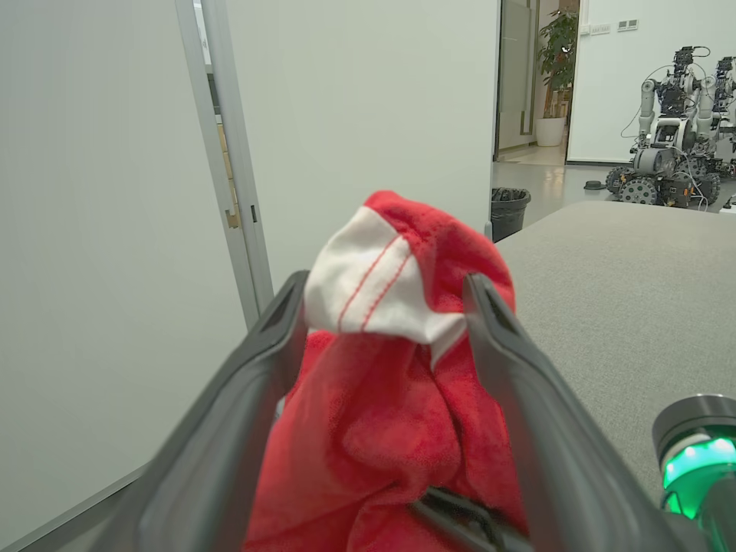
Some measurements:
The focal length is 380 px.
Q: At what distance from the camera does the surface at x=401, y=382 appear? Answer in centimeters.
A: 9.4
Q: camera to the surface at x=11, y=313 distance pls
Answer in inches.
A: 20.4
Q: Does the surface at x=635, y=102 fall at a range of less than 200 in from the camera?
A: Yes
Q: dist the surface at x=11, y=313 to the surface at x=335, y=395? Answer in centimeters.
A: 65.2
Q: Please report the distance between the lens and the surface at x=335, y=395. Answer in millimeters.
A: 90
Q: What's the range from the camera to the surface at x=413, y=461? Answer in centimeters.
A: 9.1
